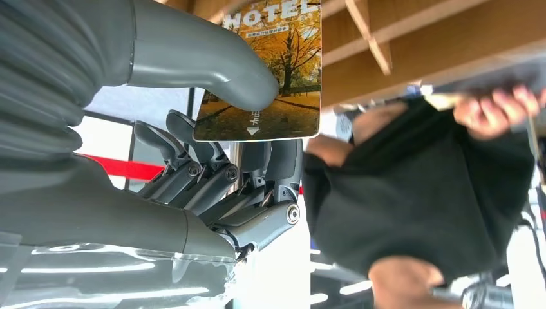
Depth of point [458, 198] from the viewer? 55.5 cm
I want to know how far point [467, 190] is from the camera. 55.3 cm
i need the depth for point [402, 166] 59.8 cm
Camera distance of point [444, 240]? 55.0 cm
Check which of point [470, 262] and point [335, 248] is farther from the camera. point [335, 248]
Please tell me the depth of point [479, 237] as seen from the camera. 53.5 cm
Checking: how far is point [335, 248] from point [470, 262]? 26.7 cm
